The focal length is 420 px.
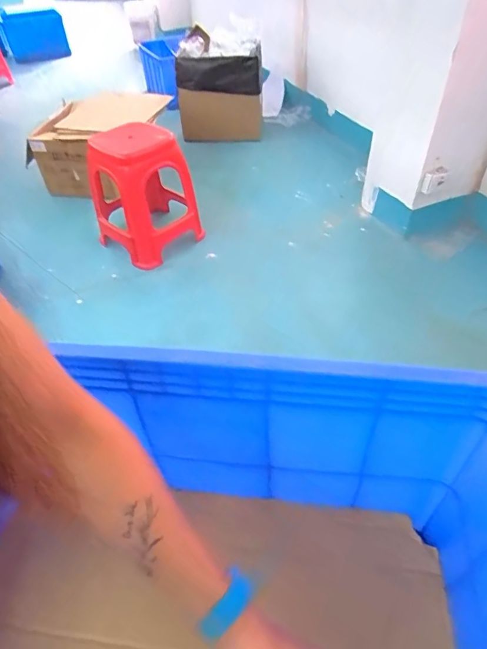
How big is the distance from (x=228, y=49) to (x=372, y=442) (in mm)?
2415

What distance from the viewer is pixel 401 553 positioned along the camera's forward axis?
0.509 meters

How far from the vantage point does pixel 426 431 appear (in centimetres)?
41.8

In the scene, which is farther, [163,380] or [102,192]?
[102,192]

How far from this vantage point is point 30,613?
1.607 feet

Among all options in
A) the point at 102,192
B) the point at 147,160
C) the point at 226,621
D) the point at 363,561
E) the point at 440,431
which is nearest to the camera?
the point at 226,621

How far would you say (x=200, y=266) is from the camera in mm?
1967

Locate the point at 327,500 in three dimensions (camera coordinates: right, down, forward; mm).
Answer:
(106, 224, 538)

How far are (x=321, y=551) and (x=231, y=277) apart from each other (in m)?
1.538

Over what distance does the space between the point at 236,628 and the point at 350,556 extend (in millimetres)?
221

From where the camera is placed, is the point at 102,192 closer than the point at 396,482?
No

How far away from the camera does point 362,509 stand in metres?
0.544

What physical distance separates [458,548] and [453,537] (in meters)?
0.015

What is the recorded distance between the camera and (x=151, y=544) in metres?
0.330

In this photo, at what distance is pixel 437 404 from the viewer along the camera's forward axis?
1.254 ft

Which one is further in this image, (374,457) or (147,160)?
(147,160)

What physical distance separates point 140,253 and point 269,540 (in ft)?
4.704

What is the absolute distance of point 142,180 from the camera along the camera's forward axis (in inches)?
67.74

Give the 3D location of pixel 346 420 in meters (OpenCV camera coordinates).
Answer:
(0.102, 0.095, 0.420)

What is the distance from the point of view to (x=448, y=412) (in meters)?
0.389

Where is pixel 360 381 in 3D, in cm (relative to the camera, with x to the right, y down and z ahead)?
(10.4, 5.1, 37.6)

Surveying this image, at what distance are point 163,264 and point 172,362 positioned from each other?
1589mm

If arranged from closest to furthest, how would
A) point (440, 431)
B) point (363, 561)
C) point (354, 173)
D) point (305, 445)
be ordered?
1. point (440, 431)
2. point (305, 445)
3. point (363, 561)
4. point (354, 173)
